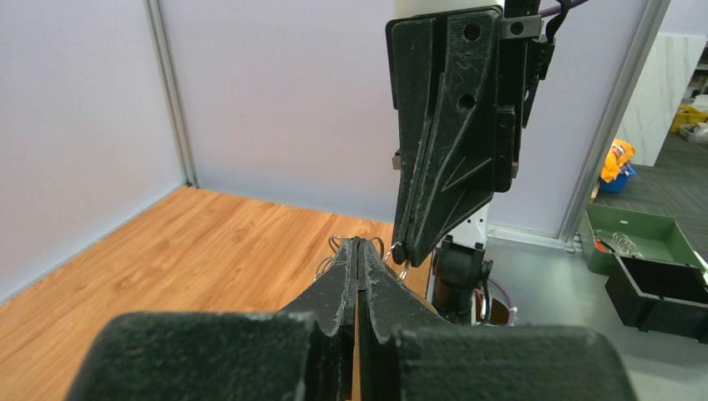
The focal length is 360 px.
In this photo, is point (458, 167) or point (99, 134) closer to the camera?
point (458, 167)

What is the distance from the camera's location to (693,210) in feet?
8.797

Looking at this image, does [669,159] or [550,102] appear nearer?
[550,102]

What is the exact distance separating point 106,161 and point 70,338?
1.298ft

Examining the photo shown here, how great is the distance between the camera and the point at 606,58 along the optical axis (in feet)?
2.186

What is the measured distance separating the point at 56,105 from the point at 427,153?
80.0 centimetres

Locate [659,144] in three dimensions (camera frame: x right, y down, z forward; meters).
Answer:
(2.837, -0.567, 3.380)

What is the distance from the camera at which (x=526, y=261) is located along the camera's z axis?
30.53 inches

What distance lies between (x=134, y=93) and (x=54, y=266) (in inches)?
16.13

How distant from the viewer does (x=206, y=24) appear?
2.744ft

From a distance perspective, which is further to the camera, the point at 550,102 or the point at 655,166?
the point at 655,166

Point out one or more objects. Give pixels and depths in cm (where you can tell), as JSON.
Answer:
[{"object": "green bin", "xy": [634, 234], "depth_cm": 84.9}, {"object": "black bin", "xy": [659, 292]}]

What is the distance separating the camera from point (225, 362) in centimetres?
3.1

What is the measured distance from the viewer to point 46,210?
684 mm

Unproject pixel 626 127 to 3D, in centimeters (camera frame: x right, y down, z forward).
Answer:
(251.7, -72.4, 337.7)

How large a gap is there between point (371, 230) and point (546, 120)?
1.463 feet

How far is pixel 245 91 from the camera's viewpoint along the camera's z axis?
2.931ft

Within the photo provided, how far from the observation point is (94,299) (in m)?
0.634
